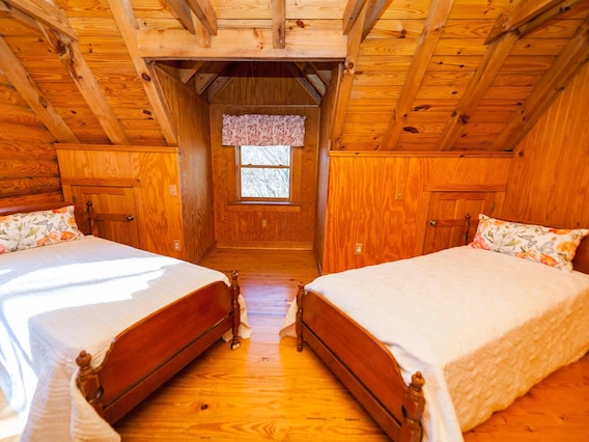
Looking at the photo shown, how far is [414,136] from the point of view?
272 centimetres

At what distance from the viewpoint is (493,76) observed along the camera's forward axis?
83.9 inches

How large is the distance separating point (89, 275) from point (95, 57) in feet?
5.48

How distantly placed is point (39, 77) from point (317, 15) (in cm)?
233

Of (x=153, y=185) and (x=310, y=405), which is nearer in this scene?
(x=310, y=405)

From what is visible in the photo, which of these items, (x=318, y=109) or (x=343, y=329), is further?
(x=318, y=109)

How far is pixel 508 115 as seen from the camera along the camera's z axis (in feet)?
8.32

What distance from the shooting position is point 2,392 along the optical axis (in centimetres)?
150

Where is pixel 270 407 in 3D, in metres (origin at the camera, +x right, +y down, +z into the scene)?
(-0.14, 1.03, 1.51)

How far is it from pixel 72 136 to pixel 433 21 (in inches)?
133

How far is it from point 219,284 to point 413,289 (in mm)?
1192

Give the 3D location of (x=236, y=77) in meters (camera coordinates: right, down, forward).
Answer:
(-0.80, -1.97, 3.72)

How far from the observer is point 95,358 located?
3.63ft

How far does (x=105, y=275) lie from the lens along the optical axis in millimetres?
1690

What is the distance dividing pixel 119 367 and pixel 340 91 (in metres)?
2.34

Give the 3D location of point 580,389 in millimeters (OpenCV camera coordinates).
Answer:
(1700, 1005, 1678)

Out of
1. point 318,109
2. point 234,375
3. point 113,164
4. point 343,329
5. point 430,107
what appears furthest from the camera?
point 318,109

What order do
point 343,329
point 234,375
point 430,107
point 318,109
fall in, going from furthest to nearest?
point 318,109 → point 430,107 → point 234,375 → point 343,329

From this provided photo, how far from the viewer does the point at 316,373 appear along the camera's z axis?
1.76 meters

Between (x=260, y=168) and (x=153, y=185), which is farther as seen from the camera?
(x=260, y=168)

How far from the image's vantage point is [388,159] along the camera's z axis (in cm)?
286

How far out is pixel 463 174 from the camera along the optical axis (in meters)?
2.95

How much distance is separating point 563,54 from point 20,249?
438 cm
